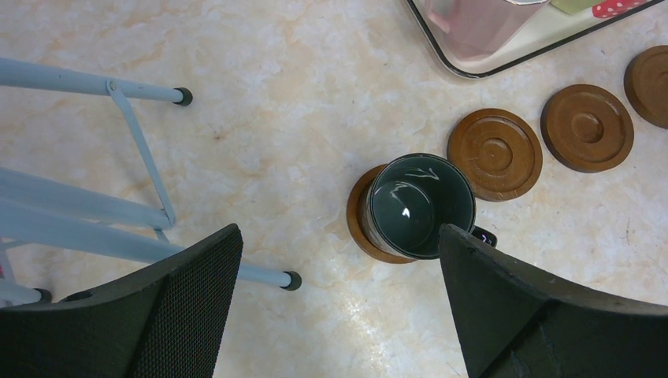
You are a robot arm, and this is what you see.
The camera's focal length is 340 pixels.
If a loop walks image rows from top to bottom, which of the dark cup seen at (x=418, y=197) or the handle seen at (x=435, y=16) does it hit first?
the handle
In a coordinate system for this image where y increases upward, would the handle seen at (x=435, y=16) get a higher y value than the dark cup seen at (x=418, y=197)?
yes
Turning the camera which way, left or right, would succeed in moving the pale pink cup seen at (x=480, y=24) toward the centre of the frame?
right
